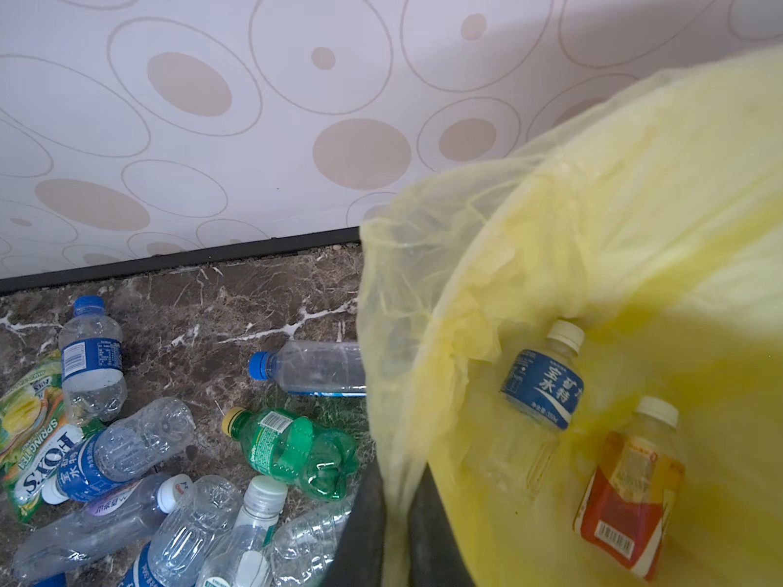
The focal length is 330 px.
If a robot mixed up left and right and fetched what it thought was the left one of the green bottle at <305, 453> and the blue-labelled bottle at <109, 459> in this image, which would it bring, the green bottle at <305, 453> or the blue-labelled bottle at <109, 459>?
The green bottle.
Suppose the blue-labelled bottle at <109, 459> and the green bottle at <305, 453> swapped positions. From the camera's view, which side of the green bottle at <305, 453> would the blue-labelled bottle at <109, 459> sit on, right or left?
Right.
